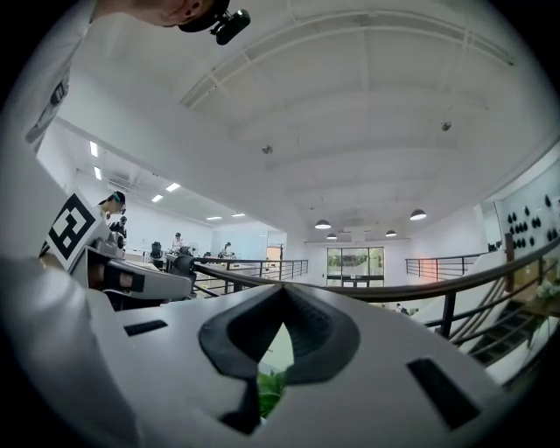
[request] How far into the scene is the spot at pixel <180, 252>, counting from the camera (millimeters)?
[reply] Maybe 2307 mm.
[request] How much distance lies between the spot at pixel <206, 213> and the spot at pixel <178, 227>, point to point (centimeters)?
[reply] roughly 165 cm
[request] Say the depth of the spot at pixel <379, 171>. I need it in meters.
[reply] It's 3.22 m away.
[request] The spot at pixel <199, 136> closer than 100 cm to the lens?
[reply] No.
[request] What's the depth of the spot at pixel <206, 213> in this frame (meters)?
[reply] It's about 6.27 m away.
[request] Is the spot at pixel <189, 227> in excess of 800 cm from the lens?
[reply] No.
